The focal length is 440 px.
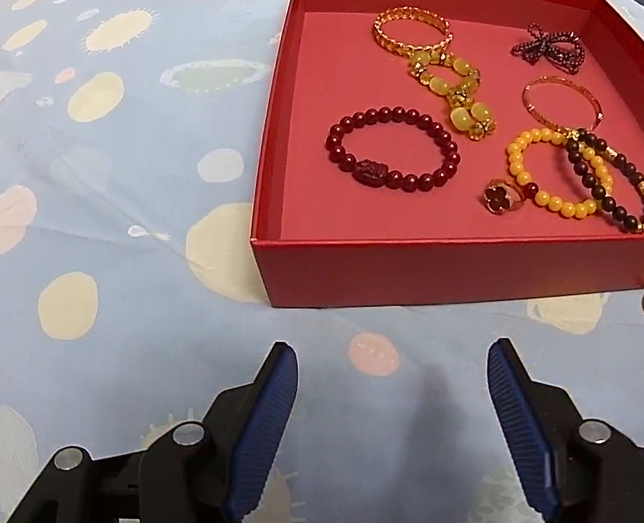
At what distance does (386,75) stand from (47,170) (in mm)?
215

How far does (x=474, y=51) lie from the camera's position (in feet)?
0.88

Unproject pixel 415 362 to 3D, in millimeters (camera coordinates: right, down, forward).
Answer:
(35, 39, 161)

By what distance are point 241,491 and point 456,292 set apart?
11.6 centimetres

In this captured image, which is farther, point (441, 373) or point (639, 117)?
point (639, 117)

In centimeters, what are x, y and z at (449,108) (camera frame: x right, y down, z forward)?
(7.2, -8.9, 23.3)

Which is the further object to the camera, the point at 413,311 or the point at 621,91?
the point at 621,91

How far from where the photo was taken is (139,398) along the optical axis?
15.5 cm

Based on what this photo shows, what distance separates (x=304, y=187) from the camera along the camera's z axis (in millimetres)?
204

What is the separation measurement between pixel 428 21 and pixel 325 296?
0.24 meters

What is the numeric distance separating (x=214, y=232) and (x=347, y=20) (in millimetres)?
197

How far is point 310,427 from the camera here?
0.494 feet

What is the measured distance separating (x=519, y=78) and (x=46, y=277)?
1.002 feet

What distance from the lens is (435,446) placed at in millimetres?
145

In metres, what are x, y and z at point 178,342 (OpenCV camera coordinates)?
(-0.058, 0.033, 0.167)

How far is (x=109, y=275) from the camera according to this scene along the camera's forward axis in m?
0.18

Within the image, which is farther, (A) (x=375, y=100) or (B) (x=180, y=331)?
(A) (x=375, y=100)

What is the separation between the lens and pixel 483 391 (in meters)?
0.15

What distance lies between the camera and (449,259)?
0.14 meters

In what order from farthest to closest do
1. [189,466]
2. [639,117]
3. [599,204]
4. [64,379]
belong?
[639,117]
[599,204]
[64,379]
[189,466]

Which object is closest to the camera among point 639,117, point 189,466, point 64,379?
point 189,466

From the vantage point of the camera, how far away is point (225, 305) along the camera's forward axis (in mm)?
175

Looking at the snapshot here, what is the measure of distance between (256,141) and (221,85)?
0.06 meters
